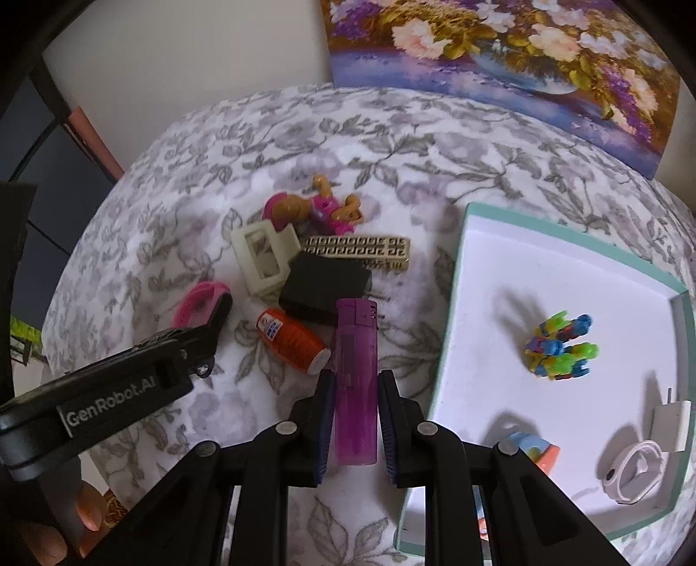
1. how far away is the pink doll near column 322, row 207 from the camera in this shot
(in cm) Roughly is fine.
Approximately 20 cm
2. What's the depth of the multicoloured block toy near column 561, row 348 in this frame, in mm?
Approximately 111 mm
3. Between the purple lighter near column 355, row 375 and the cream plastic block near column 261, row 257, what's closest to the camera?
The purple lighter
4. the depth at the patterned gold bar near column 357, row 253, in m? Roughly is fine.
Approximately 0.19 m
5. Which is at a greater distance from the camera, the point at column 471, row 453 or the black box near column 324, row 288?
The black box near column 324, row 288
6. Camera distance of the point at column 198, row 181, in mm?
Approximately 297 mm
